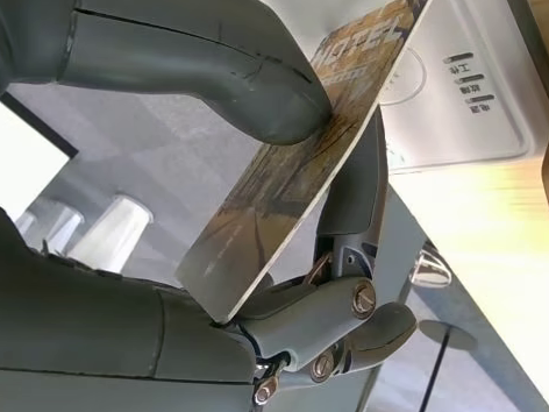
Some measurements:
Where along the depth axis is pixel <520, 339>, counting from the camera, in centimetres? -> Approximately 33.1 cm
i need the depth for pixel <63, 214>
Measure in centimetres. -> Approximately 353.1 cm
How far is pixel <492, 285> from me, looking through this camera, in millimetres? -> Approximately 290 mm
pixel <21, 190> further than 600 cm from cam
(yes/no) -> No
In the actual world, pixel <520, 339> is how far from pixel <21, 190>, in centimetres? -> Approximately 259.4 cm
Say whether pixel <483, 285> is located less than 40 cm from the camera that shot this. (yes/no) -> Yes
